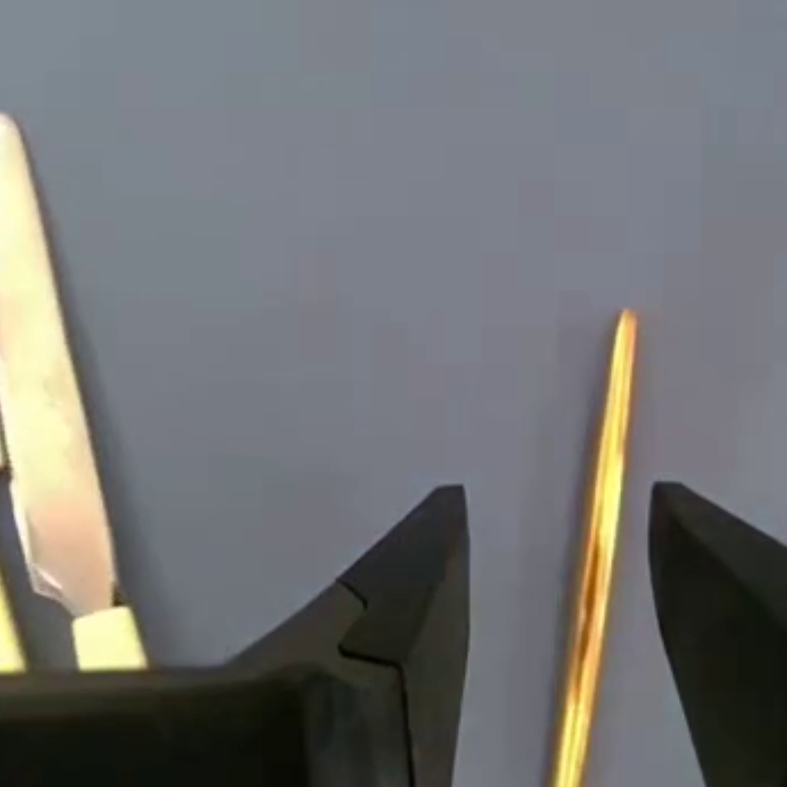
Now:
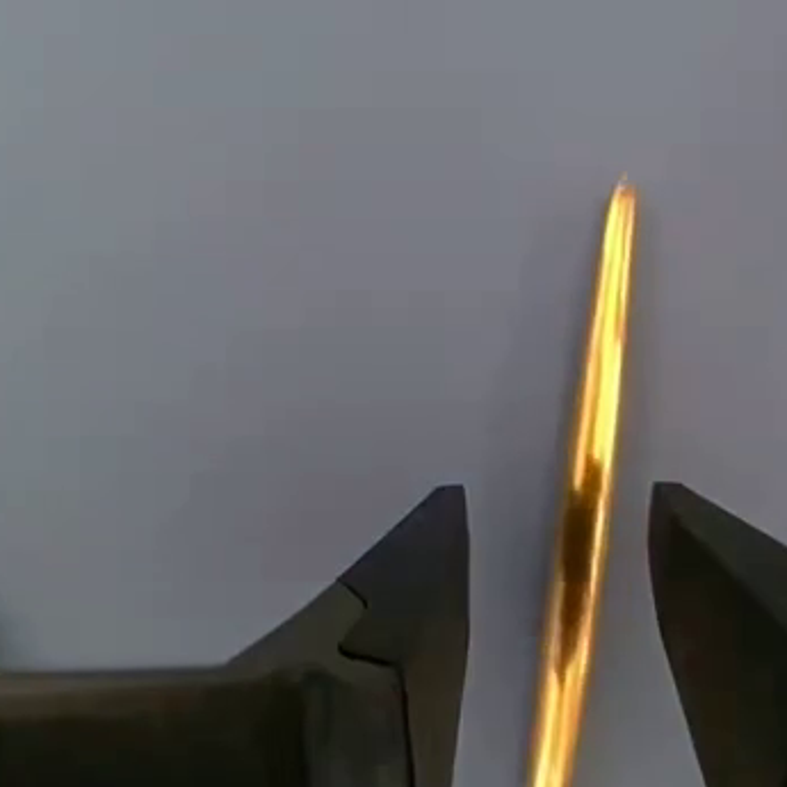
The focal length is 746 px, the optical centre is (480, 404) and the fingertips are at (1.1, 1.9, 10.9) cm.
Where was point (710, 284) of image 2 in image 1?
[684, 387]
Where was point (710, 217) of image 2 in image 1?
[684, 339]
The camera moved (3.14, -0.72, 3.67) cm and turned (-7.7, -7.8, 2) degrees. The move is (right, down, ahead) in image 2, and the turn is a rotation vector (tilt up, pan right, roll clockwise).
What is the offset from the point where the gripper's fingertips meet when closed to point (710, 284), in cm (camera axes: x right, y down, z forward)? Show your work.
Same point in image 1: (684, 387)
Lens distortion: small
Without the rotation = (684, 387) rotated by (7.7, 7.8, -2) degrees = (799, 273)
Disparity in x = 799 - 710 = 89 px
Pixels from centre = 799 - 480 = 319 px
Depth = (focal length * move right - pixels from centre * move ahead) / disparity = (746 * 3.14 - 319 * 3.67) / 89 = (2342.44 - 1170.73) / 89 = 1171.71 / 89 = 13.2 cm
Right of the camera = (x - centre x) * depth / focal length = (710 - 480) * 13.2 / 746 = 4.1 cm
Down from the camera = (y - centre y) * depth / focal length = (284 - 404) * 13.2 / 746 = -2.1 cm
From the fingertips = (right, down, depth) - fingertips = (4.1, -2.1, 13.2) - (1.1, 1.9, 10.9) = (3.0, -4.0, 2.3) cm
If I closed now, would that point be between the fingertips? no
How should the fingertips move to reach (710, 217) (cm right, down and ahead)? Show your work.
Same point in image 1: (684, 339)
Lens distortion: small
Without the rotation = (684, 339) rotated by (7.7, 7.8, -2) degrees = (800, 221)
Disparity in x = 800 - 710 = 90 px
Pixels from centre = 800 - 480 = 320 px
Depth = (focal length * move right - pixels from centre * move ahead) / disparity = (746 * 3.14 - 320 * 3.67) / 90 = (2342.44 - 1174.4) / 90 = 1168.04 / 90 = 13.0 cm
Right of the camera = (x - centre x) * depth / focal length = (710 - 480) * 13.0 / 746 = 4.0 cm
Down from the camera = (y - centre y) * depth / focal length = (217 - 404) * 13.0 / 746 = -3.3 cm
From the fingertips = (right, down, depth) - fingertips = (4.0, -3.3, 13.0) - (1.1, 1.9, 10.9) = (2.9, -5.2, 2.1) cm
If I closed now, would that point be between the fingertips? no
